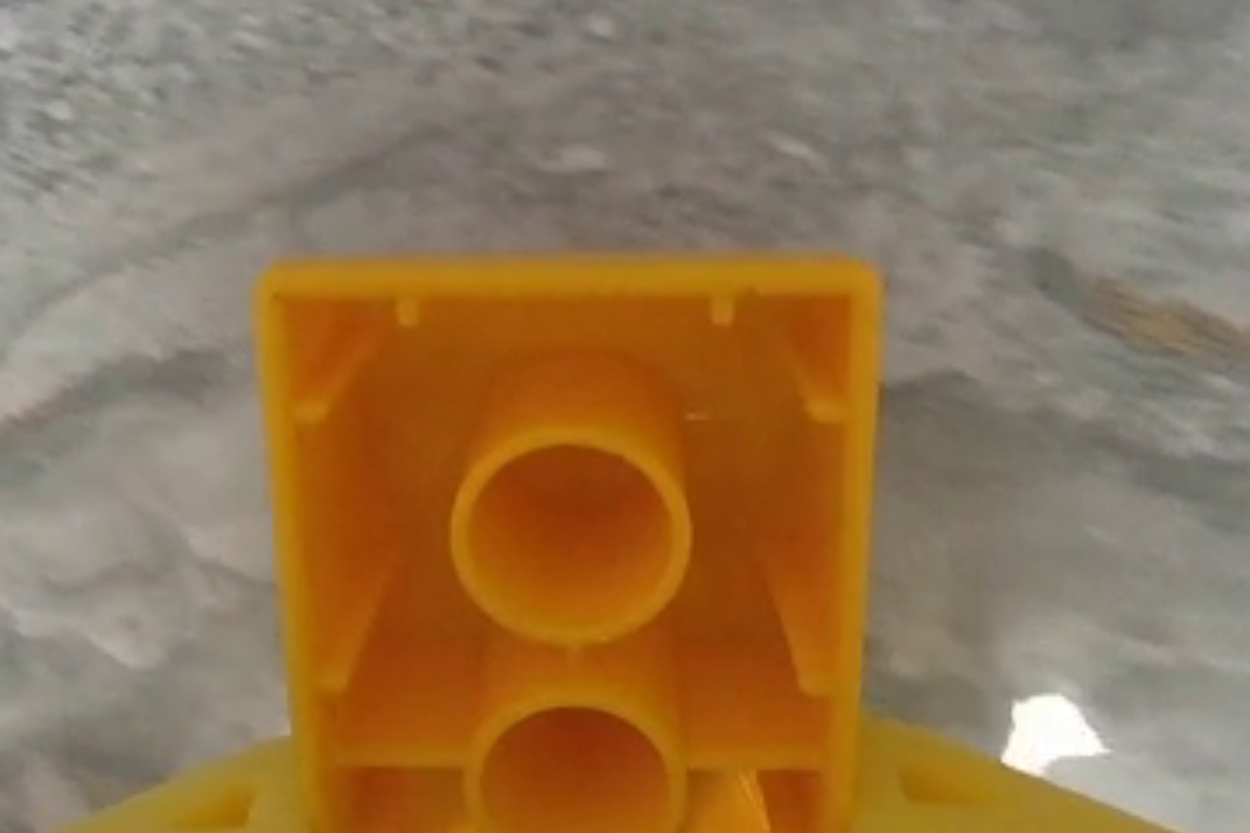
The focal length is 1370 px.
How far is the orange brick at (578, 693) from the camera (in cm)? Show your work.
True span ~ 3.1 cm
Endpoints: (292, 693), (859, 693)
Span in the image = 859 - 292 = 567 px
Distance from the camera = focal length * true span / span in the image = 1370 * 3.1 / 567 = 7.5 cm
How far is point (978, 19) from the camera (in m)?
0.093
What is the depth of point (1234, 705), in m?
0.101
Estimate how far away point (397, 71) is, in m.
0.097
